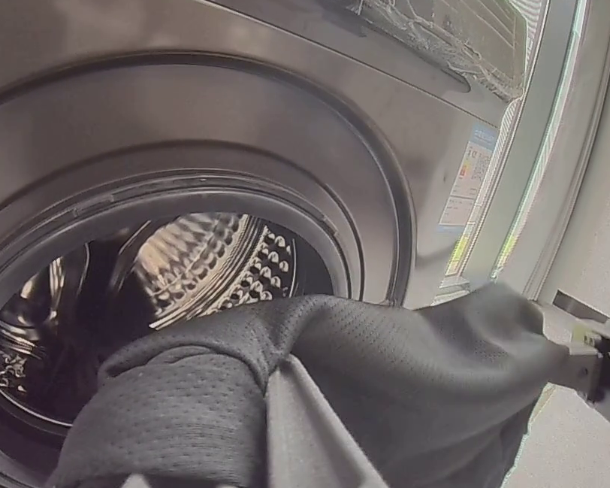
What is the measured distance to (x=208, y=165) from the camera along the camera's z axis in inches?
8.28

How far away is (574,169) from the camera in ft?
6.141

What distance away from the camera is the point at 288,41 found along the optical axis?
0.620 feet

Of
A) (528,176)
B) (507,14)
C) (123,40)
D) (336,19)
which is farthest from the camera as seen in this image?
(528,176)

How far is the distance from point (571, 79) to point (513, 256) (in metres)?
0.982

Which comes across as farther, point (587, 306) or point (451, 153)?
point (587, 306)

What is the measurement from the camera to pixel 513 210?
6.165 ft

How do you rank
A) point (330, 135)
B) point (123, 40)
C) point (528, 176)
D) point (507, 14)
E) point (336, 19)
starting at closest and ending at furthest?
point (123, 40) < point (336, 19) < point (330, 135) < point (507, 14) < point (528, 176)

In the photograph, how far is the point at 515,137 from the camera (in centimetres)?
182.5

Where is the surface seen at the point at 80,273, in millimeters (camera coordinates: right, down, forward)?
(-295, 51, 474)

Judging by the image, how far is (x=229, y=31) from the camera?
168 millimetres

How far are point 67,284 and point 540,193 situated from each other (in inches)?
85.51

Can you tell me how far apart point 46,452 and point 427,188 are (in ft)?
1.320

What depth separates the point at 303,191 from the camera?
0.860ft

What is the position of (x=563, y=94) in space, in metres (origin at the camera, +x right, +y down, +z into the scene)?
(1.402, -0.706, 1.799)

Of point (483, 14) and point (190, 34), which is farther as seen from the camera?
point (483, 14)

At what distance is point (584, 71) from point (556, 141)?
0.410 metres

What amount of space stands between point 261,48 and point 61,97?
103mm

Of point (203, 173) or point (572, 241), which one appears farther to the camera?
point (572, 241)

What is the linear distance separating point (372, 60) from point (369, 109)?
0.033 meters

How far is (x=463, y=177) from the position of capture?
1.207 feet

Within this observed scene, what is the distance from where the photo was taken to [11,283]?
169 millimetres

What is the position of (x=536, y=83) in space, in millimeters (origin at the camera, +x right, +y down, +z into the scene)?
(1191, -731, 1724)
